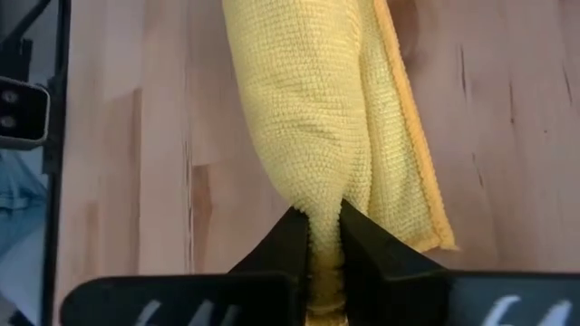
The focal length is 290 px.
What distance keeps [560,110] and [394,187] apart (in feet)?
0.151

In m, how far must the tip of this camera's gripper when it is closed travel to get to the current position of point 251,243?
0.030

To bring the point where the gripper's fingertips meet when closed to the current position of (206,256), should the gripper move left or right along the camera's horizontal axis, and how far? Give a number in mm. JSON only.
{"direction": "left", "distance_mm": 47}

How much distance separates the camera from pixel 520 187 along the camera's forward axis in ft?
0.255

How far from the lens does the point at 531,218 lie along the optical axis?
0.077m

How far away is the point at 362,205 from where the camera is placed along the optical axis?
0.313ft

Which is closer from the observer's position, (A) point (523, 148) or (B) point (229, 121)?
(A) point (523, 148)

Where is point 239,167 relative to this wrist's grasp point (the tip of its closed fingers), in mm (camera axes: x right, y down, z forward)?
(-32, -17, 10)

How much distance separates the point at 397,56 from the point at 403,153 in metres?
0.032

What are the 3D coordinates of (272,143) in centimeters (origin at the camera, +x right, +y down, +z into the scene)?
(-0.7, -0.7, 10.7)

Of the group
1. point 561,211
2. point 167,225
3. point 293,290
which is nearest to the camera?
point 293,290

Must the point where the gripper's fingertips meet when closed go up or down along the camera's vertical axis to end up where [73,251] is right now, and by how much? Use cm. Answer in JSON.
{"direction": "down", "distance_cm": 3.2}

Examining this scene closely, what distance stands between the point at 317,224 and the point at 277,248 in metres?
0.023

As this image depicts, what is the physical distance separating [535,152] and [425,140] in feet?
0.088

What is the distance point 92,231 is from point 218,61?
118mm

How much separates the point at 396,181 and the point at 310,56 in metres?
0.053

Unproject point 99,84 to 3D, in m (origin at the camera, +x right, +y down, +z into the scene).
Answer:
(-0.110, -0.046, 0.167)

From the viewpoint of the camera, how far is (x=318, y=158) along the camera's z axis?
0.099 meters

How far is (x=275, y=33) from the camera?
0.110 m

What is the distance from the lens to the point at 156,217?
5.48 inches

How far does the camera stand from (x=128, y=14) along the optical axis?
159 mm

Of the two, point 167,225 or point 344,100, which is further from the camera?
point 167,225

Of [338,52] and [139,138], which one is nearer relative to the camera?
[338,52]

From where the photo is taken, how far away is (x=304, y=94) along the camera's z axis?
0.343ft

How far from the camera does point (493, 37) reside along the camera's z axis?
8.3 cm

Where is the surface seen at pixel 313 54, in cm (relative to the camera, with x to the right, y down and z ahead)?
(0.8, -3.9, 10.5)

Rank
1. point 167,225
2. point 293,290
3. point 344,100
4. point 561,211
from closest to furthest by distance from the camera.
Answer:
point 293,290 → point 561,211 → point 344,100 → point 167,225
